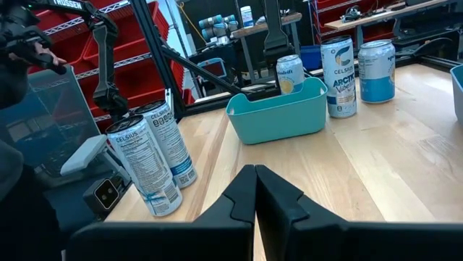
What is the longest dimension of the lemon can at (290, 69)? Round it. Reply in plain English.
close to 9 cm
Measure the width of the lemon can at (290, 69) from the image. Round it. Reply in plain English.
Best guess: 6 cm.
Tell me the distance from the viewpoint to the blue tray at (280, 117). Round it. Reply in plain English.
Approximately 45 cm.
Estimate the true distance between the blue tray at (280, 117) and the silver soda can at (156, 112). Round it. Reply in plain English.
approx 23 cm
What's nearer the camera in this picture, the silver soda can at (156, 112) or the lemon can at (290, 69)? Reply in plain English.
Pretty sure it's the silver soda can.
